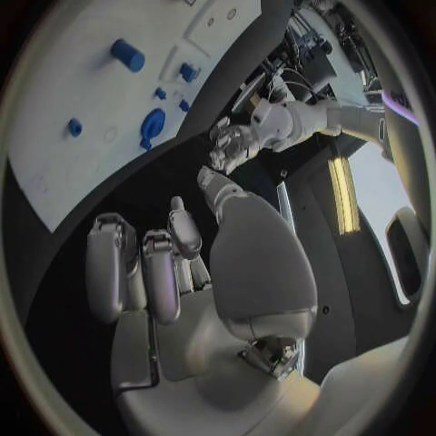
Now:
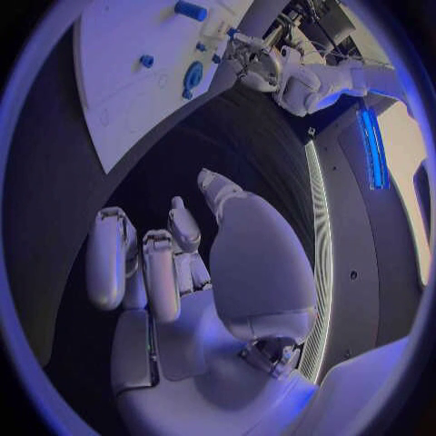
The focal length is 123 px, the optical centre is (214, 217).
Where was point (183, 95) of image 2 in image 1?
[141, 145]
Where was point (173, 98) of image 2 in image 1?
[129, 149]
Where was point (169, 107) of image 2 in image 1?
[123, 159]
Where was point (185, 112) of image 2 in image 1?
[148, 158]
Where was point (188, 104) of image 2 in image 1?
[151, 151]
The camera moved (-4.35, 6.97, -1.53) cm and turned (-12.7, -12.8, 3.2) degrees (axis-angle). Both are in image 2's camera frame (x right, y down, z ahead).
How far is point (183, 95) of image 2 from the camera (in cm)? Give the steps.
Same point in image 1: (141, 145)
Lens distortion: too large to triangulate
Depth by eye ≈ 23.8 cm
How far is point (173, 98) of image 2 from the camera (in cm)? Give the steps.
Same point in image 1: (129, 149)
Lens distortion: too large to triangulate
Depth by eye ≈ 22.0 cm
